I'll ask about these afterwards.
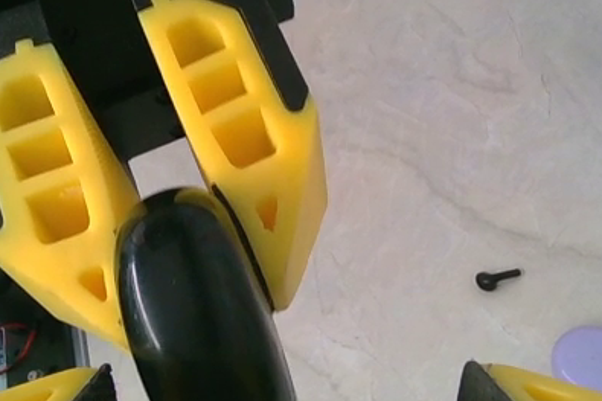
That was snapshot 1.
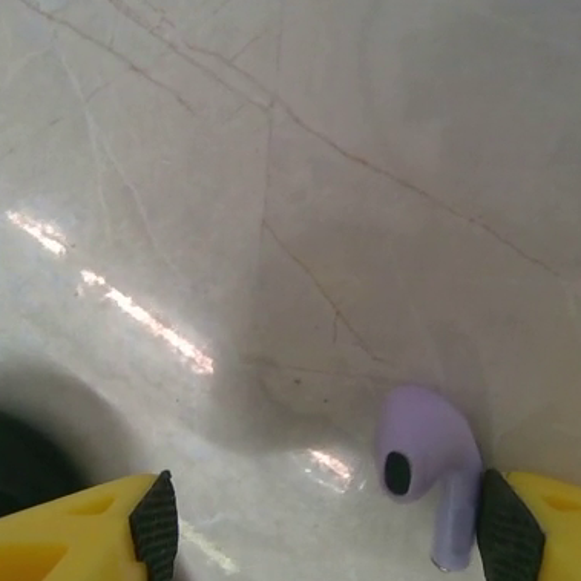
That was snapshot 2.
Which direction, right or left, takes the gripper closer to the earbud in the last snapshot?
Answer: right
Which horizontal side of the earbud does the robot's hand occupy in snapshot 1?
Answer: left
